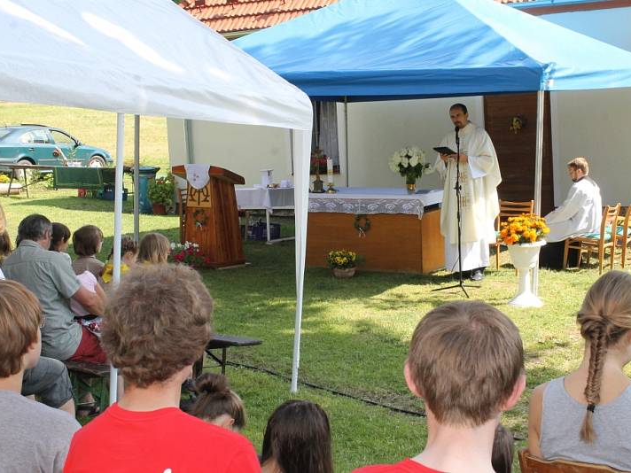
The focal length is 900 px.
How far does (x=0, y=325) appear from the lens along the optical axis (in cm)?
281

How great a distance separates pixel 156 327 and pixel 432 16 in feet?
28.9

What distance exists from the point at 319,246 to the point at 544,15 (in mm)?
5814

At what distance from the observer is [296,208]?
19.7 ft

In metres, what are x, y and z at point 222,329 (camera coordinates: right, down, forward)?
(-0.84, 0.83, 8.10)

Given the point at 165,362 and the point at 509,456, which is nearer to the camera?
the point at 165,362

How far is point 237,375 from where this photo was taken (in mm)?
6580

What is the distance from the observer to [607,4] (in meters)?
13.5

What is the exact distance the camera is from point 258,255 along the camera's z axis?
12.4 metres

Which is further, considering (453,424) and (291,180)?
(291,180)

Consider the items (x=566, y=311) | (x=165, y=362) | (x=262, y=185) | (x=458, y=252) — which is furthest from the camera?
(x=262, y=185)

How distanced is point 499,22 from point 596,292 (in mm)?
7427

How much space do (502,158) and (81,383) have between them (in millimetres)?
9907

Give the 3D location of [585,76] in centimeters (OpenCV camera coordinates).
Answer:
(269, -159, 893)

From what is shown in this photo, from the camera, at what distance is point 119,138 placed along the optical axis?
4689mm

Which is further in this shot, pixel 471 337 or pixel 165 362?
pixel 165 362

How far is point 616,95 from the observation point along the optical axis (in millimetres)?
13546

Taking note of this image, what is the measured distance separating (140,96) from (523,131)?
10532 millimetres

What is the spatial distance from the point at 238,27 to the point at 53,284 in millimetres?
12611

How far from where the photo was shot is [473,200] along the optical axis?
1005cm

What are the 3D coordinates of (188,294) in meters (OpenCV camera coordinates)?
(-0.30, 0.14, 2.12)

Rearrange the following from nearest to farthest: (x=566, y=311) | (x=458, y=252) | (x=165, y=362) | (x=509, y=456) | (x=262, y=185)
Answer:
1. (x=165, y=362)
2. (x=509, y=456)
3. (x=566, y=311)
4. (x=458, y=252)
5. (x=262, y=185)

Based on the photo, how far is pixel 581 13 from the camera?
13.7 meters
